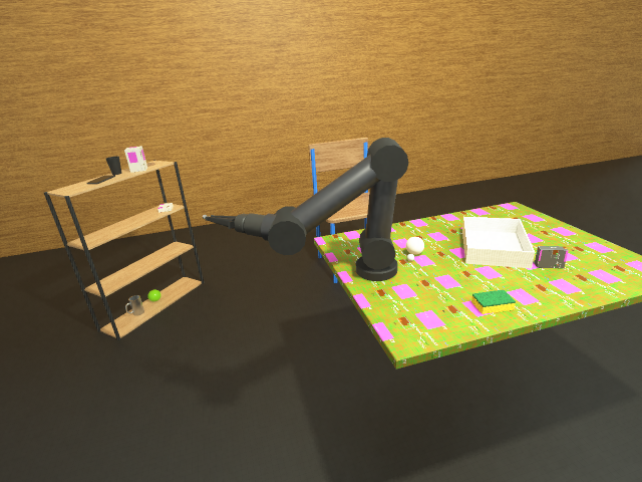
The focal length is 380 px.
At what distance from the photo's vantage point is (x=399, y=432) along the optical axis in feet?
5.02

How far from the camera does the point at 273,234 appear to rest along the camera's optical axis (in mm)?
1091

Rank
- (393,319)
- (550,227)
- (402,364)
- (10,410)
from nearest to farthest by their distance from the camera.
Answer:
(402,364)
(393,319)
(550,227)
(10,410)

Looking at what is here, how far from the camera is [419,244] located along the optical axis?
1392mm

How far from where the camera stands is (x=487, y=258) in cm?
131.9

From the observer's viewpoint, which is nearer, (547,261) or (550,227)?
(547,261)

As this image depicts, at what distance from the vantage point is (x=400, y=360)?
0.95 meters

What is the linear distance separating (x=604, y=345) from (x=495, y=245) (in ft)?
3.25

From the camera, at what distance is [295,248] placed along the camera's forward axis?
1.11m

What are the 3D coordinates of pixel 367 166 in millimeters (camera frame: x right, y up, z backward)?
(137, 220, -1128)

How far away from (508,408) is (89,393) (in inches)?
74.41

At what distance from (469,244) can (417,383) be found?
2.313 ft

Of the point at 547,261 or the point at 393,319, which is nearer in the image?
the point at 393,319

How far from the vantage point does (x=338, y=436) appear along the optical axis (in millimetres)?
1531

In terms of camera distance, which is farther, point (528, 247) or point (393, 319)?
point (528, 247)

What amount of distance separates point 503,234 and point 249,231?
1.01 meters

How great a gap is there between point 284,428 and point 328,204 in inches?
39.59

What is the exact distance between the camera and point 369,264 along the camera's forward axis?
1263 mm

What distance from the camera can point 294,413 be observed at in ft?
5.39

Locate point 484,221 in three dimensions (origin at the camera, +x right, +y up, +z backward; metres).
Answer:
(0.658, 0.079, -1.550)

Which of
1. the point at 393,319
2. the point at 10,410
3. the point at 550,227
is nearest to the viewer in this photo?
the point at 393,319

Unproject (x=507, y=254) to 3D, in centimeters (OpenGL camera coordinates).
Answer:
(62.7, -4.6, -129.4)

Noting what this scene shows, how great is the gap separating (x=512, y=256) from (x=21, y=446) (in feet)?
6.75
